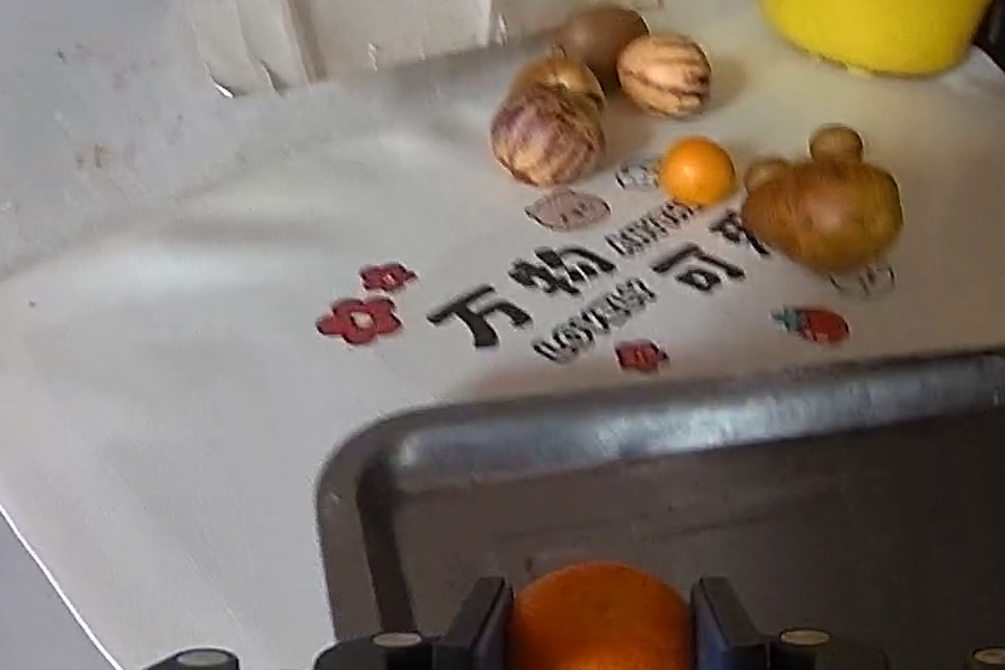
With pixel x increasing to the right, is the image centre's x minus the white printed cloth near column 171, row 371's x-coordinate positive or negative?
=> positive
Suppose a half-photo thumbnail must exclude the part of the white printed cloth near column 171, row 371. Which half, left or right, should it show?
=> right
